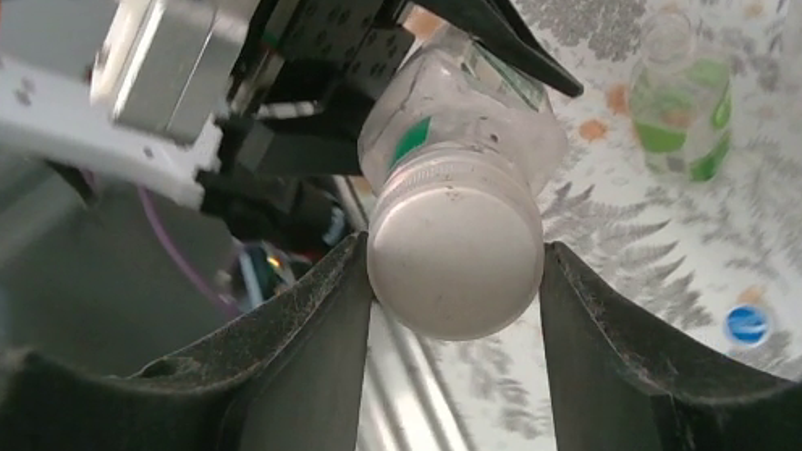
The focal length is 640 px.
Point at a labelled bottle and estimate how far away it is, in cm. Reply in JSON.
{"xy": [681, 102], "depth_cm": 38.5}
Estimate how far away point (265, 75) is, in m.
0.229
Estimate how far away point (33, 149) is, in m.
0.440
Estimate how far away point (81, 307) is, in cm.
68.5
